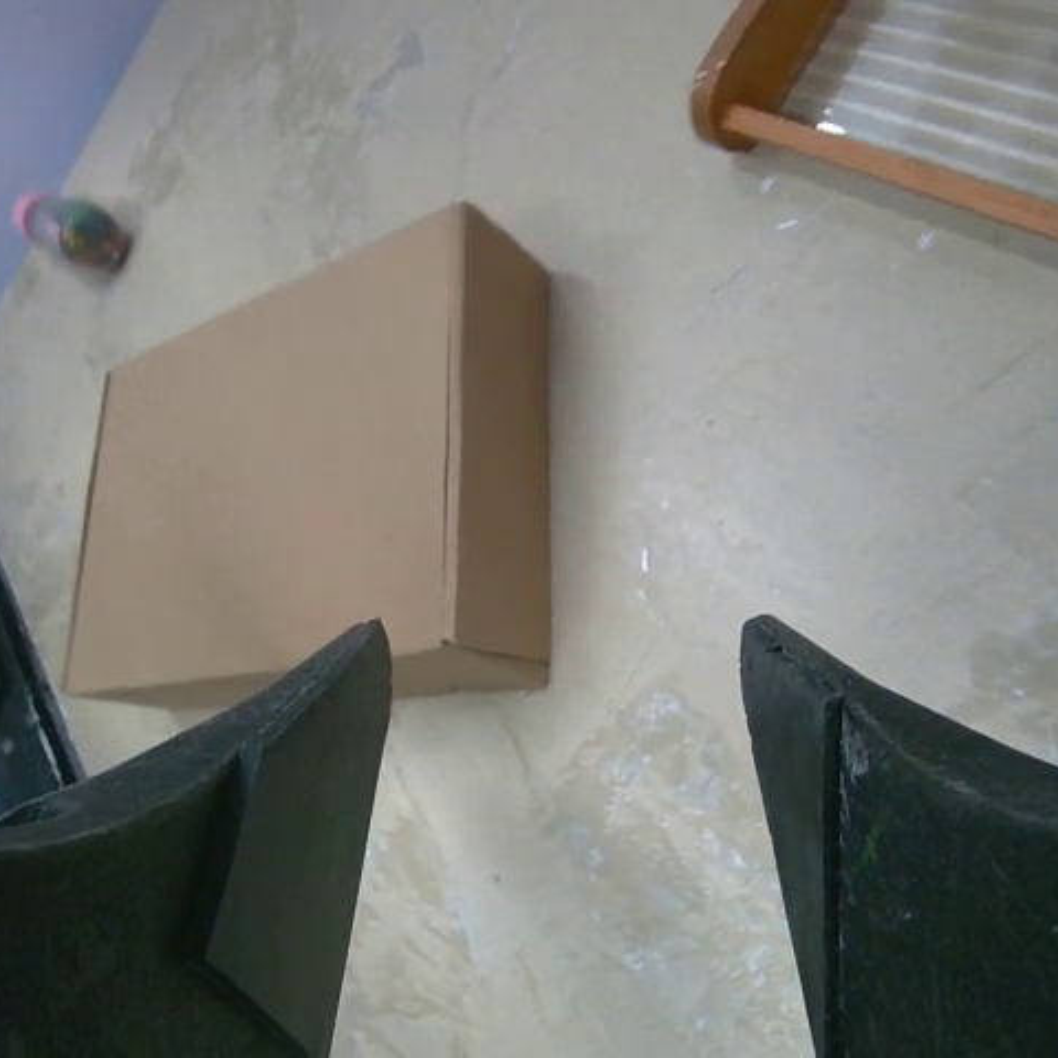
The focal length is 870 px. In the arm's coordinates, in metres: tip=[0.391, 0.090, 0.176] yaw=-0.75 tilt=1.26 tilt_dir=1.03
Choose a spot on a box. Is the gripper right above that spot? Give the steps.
Box: at (322, 461)
Spot straight below the gripper: (836, 716)
Error right in the picture ≈ -0.181 m
Error up in the picture ≈ 0.110 m
Picture right, in the arm's axes = (cos(yaw), sin(yaw)) = (cos(-0.75), sin(-0.75)) = (0.732, -0.682)
Picture up, in the arm's axes = (-sin(yaw), cos(yaw)) = (0.682, 0.732)
Move = error right * picture right + error up * picture up = -0.181 * (0.732, -0.682) + 0.110 * (0.682, 0.732) = (-0.057, 0.204) m
New position = tip + move = (0.391, 0.090) + (-0.057, 0.204) = (0.334, 0.294) m
Distance to move = sqrt((-0.057)^2 + 0.204^2) = 0.212 m
Lined up (within 0.02 m)? 0.212 >= 0.02, so no
